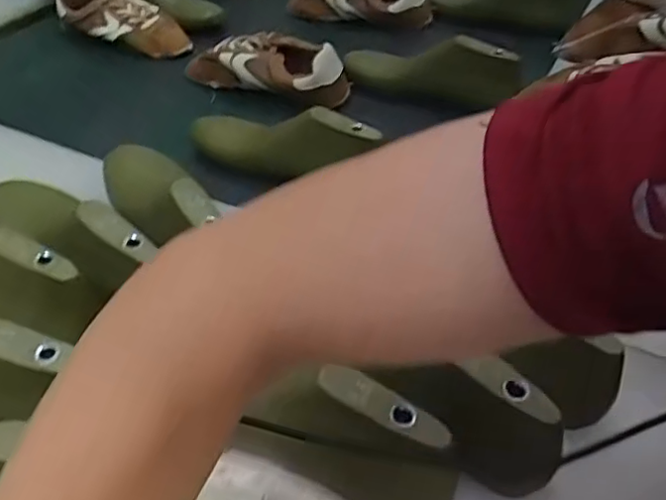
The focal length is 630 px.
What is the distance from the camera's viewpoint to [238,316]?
0.215 metres

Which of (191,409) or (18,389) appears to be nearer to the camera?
(191,409)

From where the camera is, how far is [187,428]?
20.9 cm

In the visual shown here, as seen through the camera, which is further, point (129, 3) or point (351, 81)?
point (129, 3)

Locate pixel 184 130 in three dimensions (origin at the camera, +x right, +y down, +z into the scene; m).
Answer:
(-0.220, -0.177, 0.930)

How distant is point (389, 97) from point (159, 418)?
2.559ft

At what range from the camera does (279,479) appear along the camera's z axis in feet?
1.374

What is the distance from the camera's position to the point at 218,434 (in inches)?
8.36

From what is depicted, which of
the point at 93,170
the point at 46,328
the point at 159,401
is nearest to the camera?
the point at 159,401

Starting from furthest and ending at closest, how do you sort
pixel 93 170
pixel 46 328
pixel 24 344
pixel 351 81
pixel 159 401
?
pixel 351 81
pixel 93 170
pixel 46 328
pixel 24 344
pixel 159 401

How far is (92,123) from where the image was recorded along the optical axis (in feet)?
3.085

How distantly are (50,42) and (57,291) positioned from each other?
688 mm

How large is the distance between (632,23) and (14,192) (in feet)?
2.200

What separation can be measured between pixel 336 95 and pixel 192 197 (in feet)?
1.463

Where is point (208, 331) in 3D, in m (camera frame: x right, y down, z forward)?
(-0.042, 0.028, 0.214)

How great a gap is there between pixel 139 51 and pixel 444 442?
2.845 ft

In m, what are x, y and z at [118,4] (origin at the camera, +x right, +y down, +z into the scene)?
(-0.352, -0.402, 1.025)

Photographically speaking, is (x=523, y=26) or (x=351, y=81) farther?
(x=523, y=26)

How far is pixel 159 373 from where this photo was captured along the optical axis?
0.210 metres

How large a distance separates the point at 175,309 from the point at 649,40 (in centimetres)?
63.9

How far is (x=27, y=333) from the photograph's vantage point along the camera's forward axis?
16.30 inches

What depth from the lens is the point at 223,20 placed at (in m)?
1.059

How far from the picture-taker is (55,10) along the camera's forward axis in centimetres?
105.4
